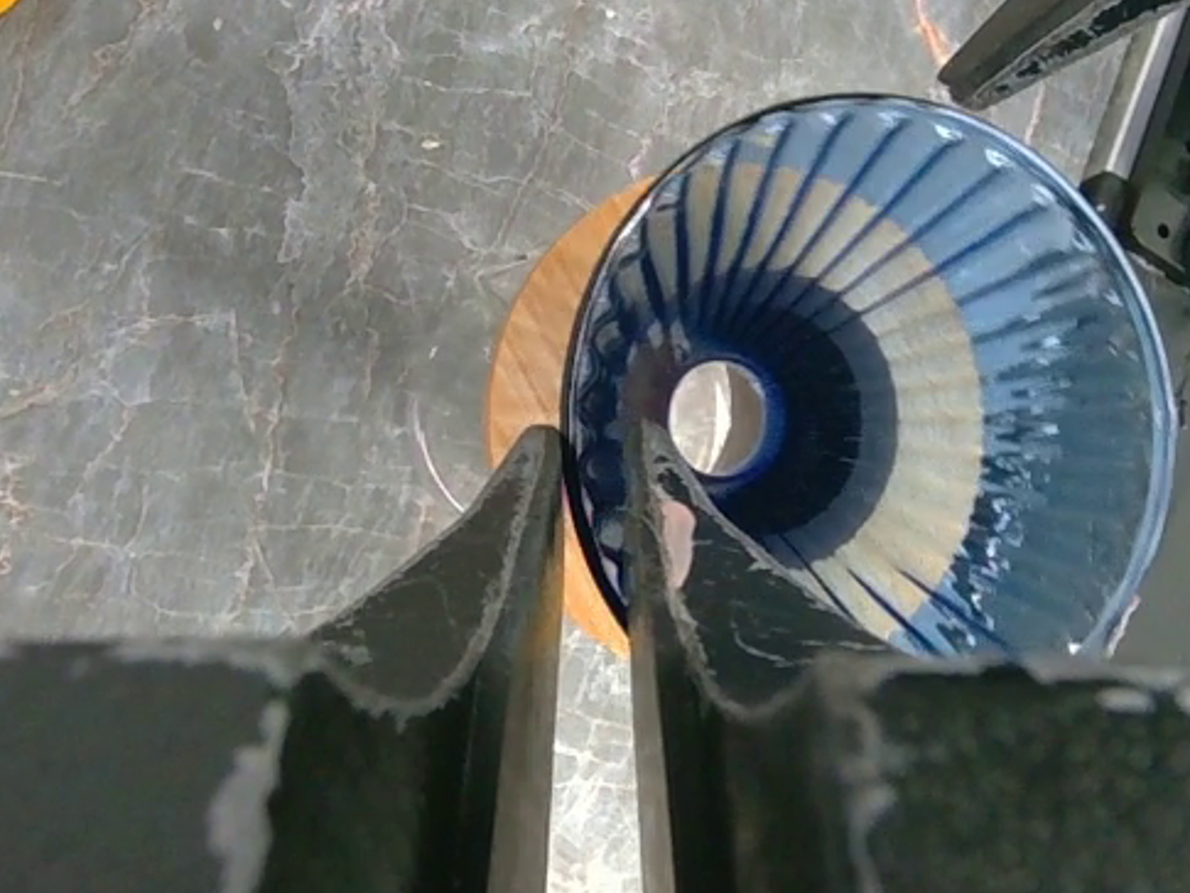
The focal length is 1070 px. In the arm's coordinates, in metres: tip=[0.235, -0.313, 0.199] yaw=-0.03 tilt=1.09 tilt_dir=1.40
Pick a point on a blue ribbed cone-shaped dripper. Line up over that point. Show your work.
Blue ribbed cone-shaped dripper: at (859, 261)
Where the gripper would land: (438, 485)
Error right in the image ≈ 0.055 m
Error up in the image ≈ 0.035 m
Image right, in the arm's axes = (cos(yaw), sin(yaw)) = (cos(-0.03), sin(-0.03)) = (1.000, -0.030)
Image up, in the arm's axes = (-sin(yaw), cos(yaw)) = (0.030, 1.000)
Move = error right · image right + error up · image up = 0.055 · (1.000, -0.030) + 0.035 · (0.030, 1.000) = (0.056, 0.033) m
Goal = tip + move = (0.235, -0.313) + (0.056, 0.033) = (0.291, -0.280) m
Distance to move = √(0.056² + 0.033²) = 0.065 m
Lined up already (within 0.02 m)? 0.065 ≥ 0.02, so no
